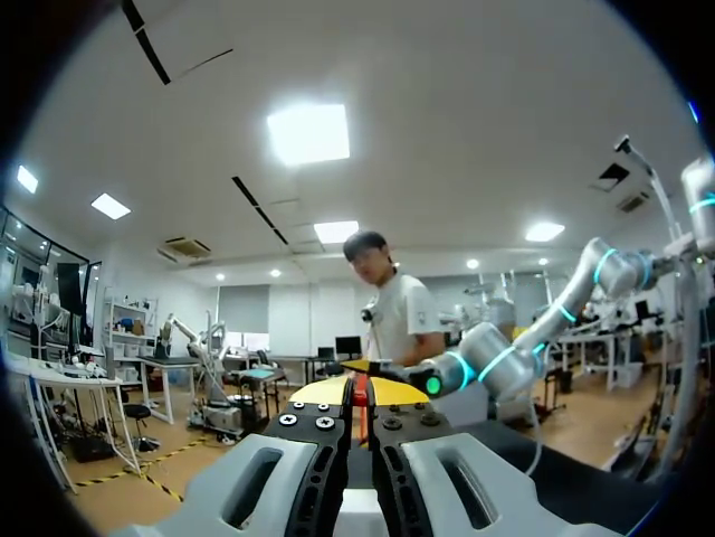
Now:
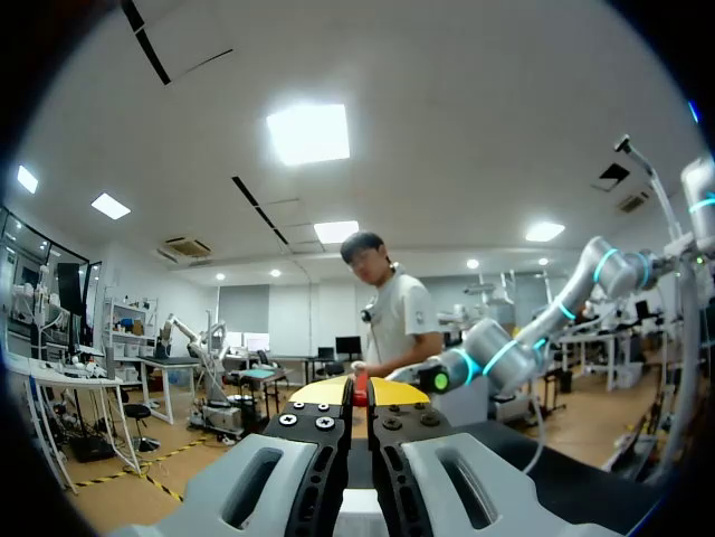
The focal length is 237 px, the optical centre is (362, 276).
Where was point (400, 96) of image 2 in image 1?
[400, 97]
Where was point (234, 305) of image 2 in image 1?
[233, 306]
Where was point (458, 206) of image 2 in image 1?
[458, 206]
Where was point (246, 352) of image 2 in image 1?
[246, 352]
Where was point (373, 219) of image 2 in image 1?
[373, 219]
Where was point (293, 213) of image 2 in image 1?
[293, 213]
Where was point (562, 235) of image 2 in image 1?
[562, 235]
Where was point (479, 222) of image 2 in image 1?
[479, 222]
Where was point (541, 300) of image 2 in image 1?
[541, 300]
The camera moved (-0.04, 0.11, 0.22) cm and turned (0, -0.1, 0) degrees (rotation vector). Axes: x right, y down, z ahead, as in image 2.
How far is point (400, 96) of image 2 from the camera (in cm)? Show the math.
Same point in image 1: (400, 97)
Lens distortion: too large to triangulate
Estimated depth: about 128.9 cm
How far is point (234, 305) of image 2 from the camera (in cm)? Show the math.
Same point in image 1: (233, 306)
Lens distortion: too large to triangulate
Estimated depth: about 532.1 cm
